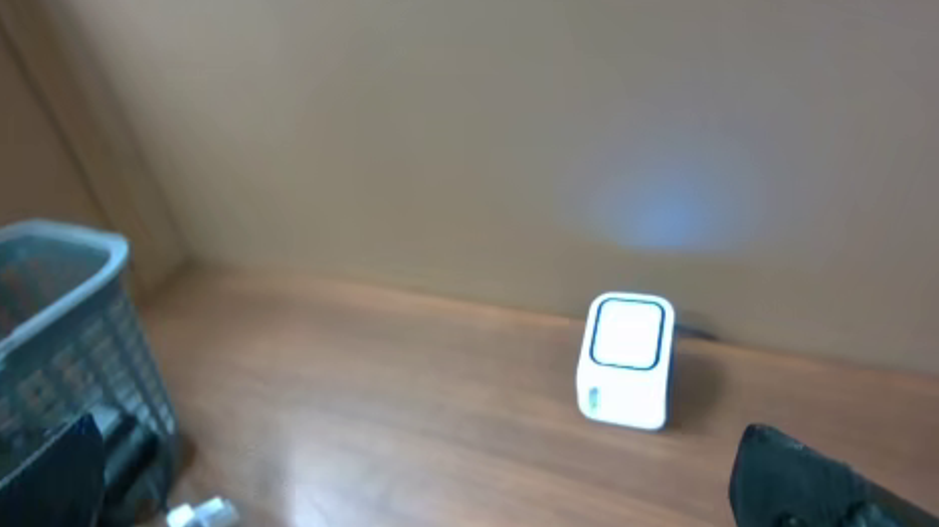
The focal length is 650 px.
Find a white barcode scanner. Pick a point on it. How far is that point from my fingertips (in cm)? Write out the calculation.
Where the fingertips would meet: at (416, 454), depth ≈ 9.5 cm
White barcode scanner: at (628, 346), depth ≈ 68.6 cm
Ahead = object depth - fingertip depth = 68.6 - 9.5 = 59.1 cm
Right of the fingertips ≈ 22.2 cm
Down from the fingertips ≈ 10.4 cm
Straight-line distance = √(ahead² + right² + down²) = √(59.1² + 22.2² + 10.4²) = 64.0 cm
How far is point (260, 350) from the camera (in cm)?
94.2
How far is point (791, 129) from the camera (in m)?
0.59
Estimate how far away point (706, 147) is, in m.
0.64
